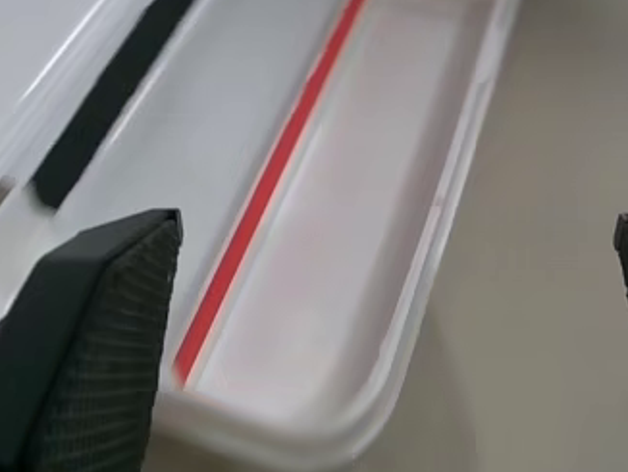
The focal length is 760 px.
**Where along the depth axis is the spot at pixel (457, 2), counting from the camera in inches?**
8.2 inches

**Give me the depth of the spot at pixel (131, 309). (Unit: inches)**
3.3 inches

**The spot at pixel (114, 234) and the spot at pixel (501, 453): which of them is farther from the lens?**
the spot at pixel (501, 453)

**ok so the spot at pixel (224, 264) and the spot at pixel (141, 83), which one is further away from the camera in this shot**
the spot at pixel (141, 83)

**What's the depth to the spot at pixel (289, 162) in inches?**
7.2 inches

